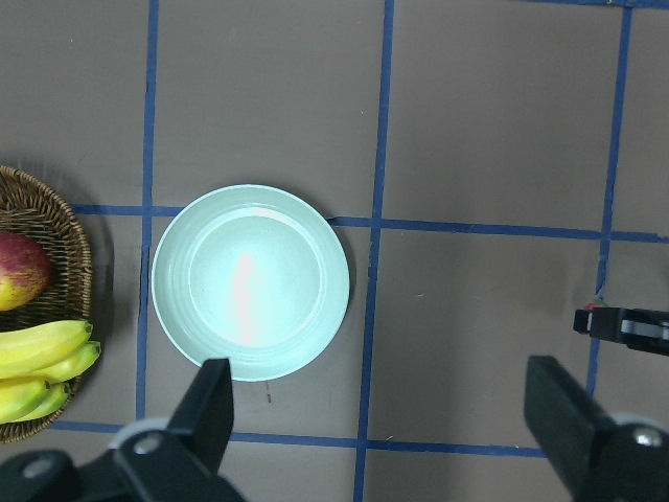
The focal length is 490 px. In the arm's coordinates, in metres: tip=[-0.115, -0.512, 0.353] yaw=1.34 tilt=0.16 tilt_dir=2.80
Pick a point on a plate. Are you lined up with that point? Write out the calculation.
Plate: pixel (249, 274)
Spot straight below the gripper: (356, 271)
Error right in the picture ≈ -0.111 m
Error up in the picture ≈ -0.003 m
Picture right, in the arm's axes = (cos(yaw), sin(yaw)) = (cos(1.34), sin(1.34)) = (0.229, 0.973)
Picture up, in the arm's axes = (-sin(yaw), cos(yaw)) = (-0.973, 0.229)
Move = error right × picture right + error up × picture up = -0.111 × (0.229, 0.973) + (-0.003) × (-0.973, 0.229) = (-0.022, -0.109) m
Goal = tip + move = (-0.115, -0.512) + (-0.022, -0.109) = (-0.137, -0.621) m
Distance to move = √((-0.022)² + (-0.109)²) = 0.111 m
Lined up (within 0.02 m)? 0.111 ≥ 0.02, so no
